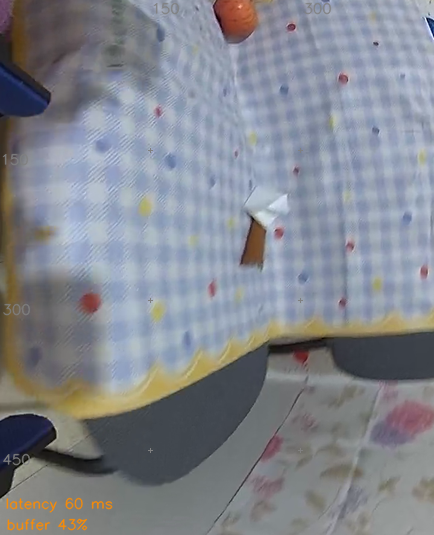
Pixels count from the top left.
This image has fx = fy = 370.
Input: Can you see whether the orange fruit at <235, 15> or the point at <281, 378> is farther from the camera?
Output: The point at <281, 378>.
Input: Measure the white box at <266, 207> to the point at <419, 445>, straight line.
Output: 51.3 centimetres.
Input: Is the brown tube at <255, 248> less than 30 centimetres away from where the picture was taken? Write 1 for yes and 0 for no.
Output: 0
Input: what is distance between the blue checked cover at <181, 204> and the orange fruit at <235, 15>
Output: 37.1 centimetres.
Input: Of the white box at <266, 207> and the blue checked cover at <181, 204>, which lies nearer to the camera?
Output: The blue checked cover.
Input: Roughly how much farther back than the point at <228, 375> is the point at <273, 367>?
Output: 49.2 centimetres.
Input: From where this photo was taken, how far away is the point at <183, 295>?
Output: 35.1 centimetres.
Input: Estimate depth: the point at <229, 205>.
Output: 45.4 centimetres.
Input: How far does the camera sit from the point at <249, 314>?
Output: 49.0 centimetres.
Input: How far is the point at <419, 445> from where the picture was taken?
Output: 55.6 centimetres.
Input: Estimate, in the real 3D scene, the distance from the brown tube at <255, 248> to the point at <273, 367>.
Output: 50.7 centimetres.
